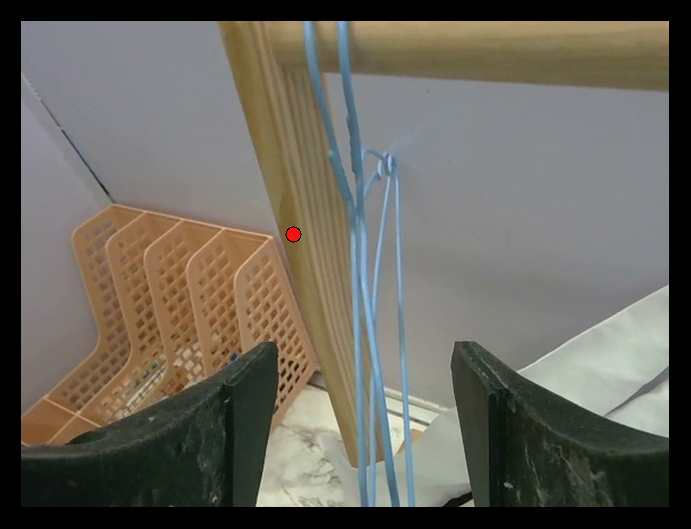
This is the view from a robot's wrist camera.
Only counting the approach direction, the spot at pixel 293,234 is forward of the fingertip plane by 10 centimetres.
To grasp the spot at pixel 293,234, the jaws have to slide left.
